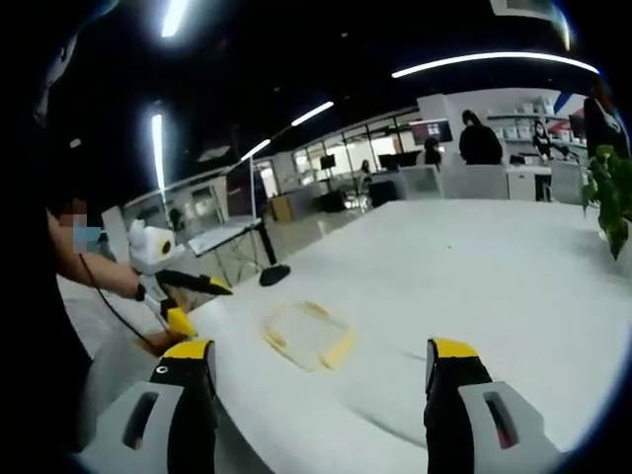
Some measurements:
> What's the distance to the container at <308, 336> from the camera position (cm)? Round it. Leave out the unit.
34
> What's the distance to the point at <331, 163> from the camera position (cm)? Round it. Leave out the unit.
484
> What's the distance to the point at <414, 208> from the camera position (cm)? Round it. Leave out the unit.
94
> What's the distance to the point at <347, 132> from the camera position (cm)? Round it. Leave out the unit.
468
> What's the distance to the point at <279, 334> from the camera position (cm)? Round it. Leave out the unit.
36
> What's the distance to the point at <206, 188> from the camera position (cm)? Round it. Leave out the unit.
430
